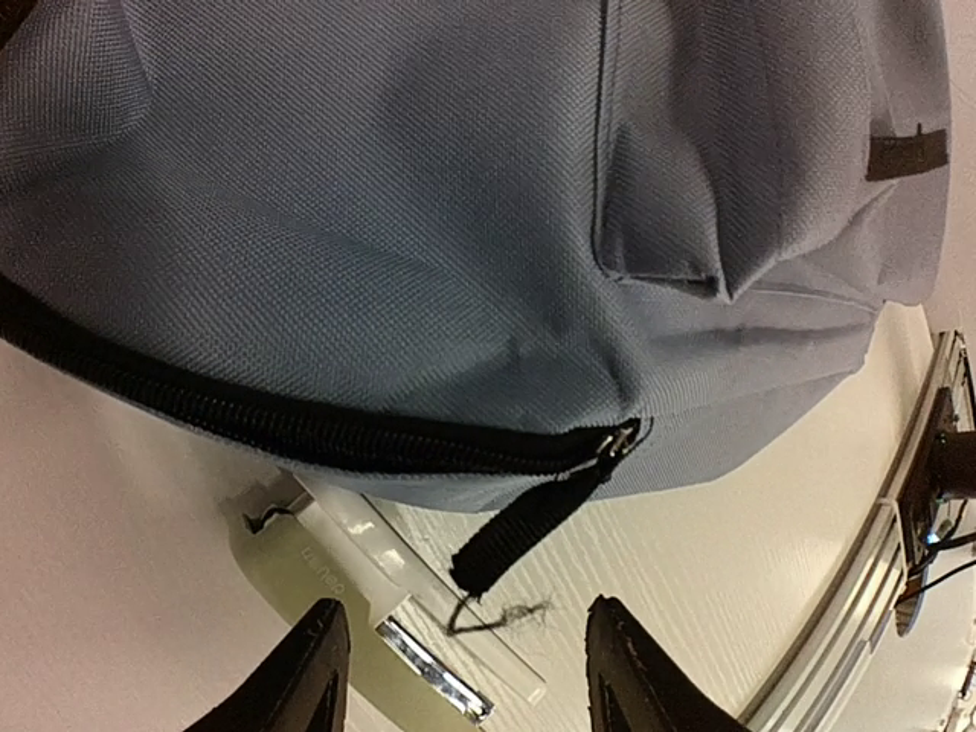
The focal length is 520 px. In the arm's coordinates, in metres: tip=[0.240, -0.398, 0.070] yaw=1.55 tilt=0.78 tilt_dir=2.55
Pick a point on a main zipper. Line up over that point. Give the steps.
Main zipper: pixel (229, 407)
Going straight down, the gripper lands at: (407, 579)
Gap right in the image: about -0.047 m
Gap up in the image: about 0.041 m
Image right, in the arm's axes = (cos(yaw), sin(yaw)) = (cos(1.55), sin(1.55)) = (0.021, 1.000)
Image up, in the arm's axes = (-sin(yaw), cos(yaw)) = (-1.000, 0.021)
Move = gap right * image right + gap up * image up = -0.047 * (0.021, 1.000) + 0.041 * (-1.000, 0.021) = (-0.042, -0.046) m
Target = tip + move = (0.240, -0.398) + (-0.042, -0.046) = (0.198, -0.444) m
Distance to move = sqrt((-0.042)^2 + (-0.046)^2) = 0.062 m
Lined up to begin with (within 0.02 m)? 0.062 >= 0.02, so no
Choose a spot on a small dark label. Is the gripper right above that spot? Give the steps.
Small dark label: pixel (908, 153)
Going straight down, the gripper lands at: (407, 579)
Gap right in the image: about 0.077 m
Gap up in the image: about 0.097 m
Image right, in the arm's axes = (cos(yaw), sin(yaw)) = (cos(1.55), sin(1.55)) = (0.021, 1.000)
Image up, in the arm's axes = (-sin(yaw), cos(yaw)) = (-1.000, 0.021)
Move = gap right * image right + gap up * image up = 0.077 * (0.021, 1.000) + 0.097 * (-1.000, 0.021) = (-0.095, 0.079) m
Target = tip + move = (0.240, -0.398) + (-0.095, 0.079) = (0.145, -0.319) m
Distance to move = sqrt((-0.095)^2 + 0.079^2) = 0.124 m
Lined up (within 0.02 m)? 0.124 >= 0.02, so no
